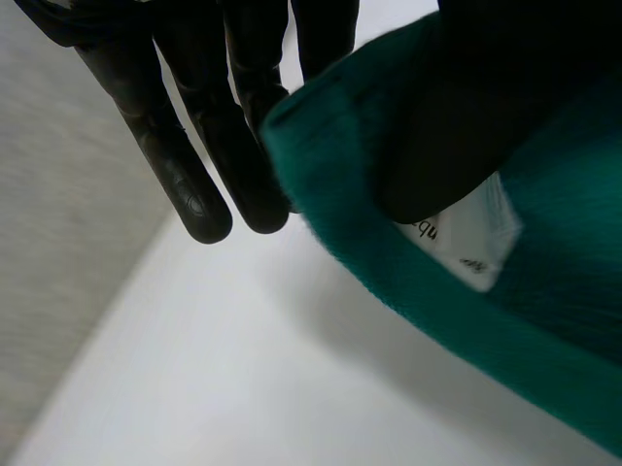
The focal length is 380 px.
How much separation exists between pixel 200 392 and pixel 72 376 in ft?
1.177

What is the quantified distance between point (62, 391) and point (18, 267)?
17.3 centimetres

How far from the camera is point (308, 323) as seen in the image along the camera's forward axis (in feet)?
0.736

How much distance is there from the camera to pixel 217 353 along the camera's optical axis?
0.859 ft

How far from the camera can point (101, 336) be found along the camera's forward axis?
49.2 centimetres

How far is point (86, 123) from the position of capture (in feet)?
1.598

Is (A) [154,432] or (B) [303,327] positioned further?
(A) [154,432]

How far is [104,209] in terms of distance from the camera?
511mm

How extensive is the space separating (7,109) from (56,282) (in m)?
0.216

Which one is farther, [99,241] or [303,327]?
[99,241]

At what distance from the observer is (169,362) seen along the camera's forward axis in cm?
30.2

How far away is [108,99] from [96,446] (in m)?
0.408

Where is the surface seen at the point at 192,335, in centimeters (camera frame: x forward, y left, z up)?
(29.8, 9.3, -7.8)

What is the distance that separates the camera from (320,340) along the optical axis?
0.701ft

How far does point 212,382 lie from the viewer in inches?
9.80

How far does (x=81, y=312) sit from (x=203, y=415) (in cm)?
36.9

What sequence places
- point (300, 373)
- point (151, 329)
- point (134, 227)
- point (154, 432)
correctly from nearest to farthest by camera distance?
point (300, 373) < point (154, 432) < point (151, 329) < point (134, 227)

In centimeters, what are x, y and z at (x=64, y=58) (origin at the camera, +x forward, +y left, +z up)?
(46.6, 30.5, 21.9)

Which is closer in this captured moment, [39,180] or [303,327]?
[303,327]

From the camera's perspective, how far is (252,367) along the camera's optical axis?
0.230 metres

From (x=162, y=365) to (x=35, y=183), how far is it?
1.053 feet

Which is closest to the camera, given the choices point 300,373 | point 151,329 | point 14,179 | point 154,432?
point 300,373

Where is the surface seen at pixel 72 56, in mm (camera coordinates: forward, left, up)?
(470, 298, 224)
